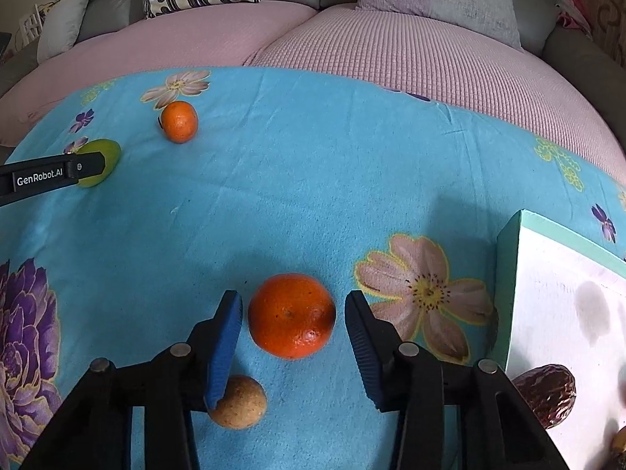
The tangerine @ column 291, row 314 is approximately 37 mm in width.
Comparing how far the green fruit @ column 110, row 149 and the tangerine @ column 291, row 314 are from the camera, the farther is the green fruit.
